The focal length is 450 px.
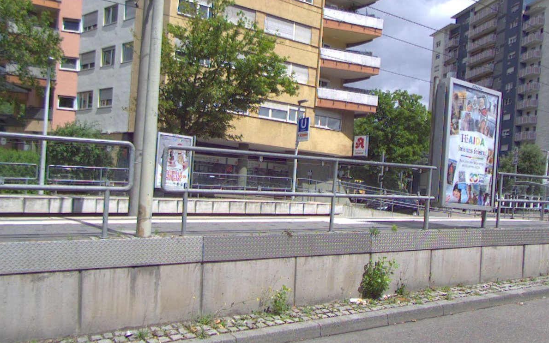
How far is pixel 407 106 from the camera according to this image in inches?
1746

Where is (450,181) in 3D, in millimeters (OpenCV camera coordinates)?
(2677, 153, 7070)

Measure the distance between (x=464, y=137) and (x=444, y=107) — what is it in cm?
73

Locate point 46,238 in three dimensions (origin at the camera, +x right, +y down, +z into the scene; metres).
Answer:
(-1.96, 0.55, 3.80)

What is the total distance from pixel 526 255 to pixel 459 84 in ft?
10.7

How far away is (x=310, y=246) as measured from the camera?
5.49 metres

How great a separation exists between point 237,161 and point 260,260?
2642 cm

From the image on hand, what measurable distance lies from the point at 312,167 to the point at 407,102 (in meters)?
14.3

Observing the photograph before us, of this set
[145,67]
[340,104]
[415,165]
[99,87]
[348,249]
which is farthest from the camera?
[340,104]

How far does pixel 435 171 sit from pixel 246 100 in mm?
19606

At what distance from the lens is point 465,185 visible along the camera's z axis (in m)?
7.27

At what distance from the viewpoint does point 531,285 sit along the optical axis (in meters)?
7.14

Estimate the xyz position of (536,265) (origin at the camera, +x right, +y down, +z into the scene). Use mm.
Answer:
(4661, 1611, 8263)

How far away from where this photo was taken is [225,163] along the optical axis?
34.2 m

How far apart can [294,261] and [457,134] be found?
350 centimetres

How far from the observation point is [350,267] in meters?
5.83

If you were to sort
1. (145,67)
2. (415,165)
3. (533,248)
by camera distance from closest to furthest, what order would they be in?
(145,67), (415,165), (533,248)

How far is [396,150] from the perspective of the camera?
132 ft

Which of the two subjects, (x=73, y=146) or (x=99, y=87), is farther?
(x=99, y=87)

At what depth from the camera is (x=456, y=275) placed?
698 cm

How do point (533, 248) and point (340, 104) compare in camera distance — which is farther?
point (340, 104)

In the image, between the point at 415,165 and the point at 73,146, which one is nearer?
the point at 415,165

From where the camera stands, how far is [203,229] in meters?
5.15
